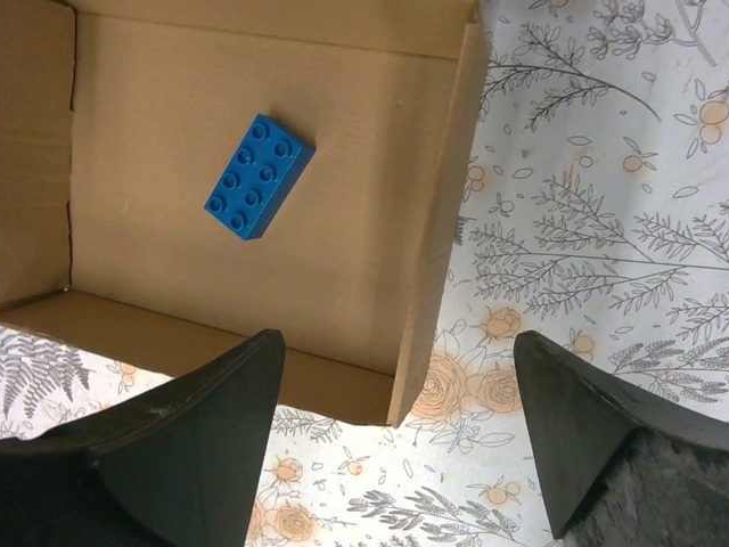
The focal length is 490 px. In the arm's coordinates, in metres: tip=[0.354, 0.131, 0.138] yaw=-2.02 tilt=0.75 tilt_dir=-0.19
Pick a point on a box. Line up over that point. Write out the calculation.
Box: pixel (123, 86)
Going straight down, the gripper lands at: (455, 275)
Gap right in the image ≈ -0.208 m
Gap up in the image ≈ 0.113 m
Image right, in the arm's axes = (cos(yaw), sin(yaw)) = (cos(-2.02), sin(-2.02)) = (-0.434, -0.901)
Image up, in the arm's axes = (-sin(yaw), cos(yaw)) = (0.901, -0.434)
Move = gap right × image right + gap up × image up = -0.208 × (-0.434, -0.901) + 0.113 × (0.901, -0.434) = (0.192, 0.138) m
Goal = tip + move = (0.354, 0.131) + (0.192, 0.138) = (0.546, 0.269) m
Distance to move = √(0.192² + 0.138²) = 0.236 m
Already lined up (within 0.02 m)? 0.236 ≥ 0.02, so no
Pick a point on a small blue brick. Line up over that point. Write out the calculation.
Small blue brick: pixel (267, 164)
Going straight down, the gripper lands at: (455, 275)
Gap right in the image ≈ -0.103 m
Gap up in the image ≈ 0.061 m
Image right, in the arm's axes = (cos(yaw), sin(yaw)) = (cos(-2.02), sin(-2.02)) = (-0.434, -0.901)
Image up, in the arm's axes = (-sin(yaw), cos(yaw)) = (0.901, -0.434)
Move = gap right × image right + gap up × image up = -0.103 × (-0.434, -0.901) + 0.061 × (0.901, -0.434) = (0.100, 0.066) m
Goal = tip + move = (0.354, 0.131) + (0.100, 0.066) = (0.454, 0.197) m
Distance to move = √(0.100² + 0.066²) = 0.120 m
Already lined up (within 0.02 m)? 0.120 ≥ 0.02, so no
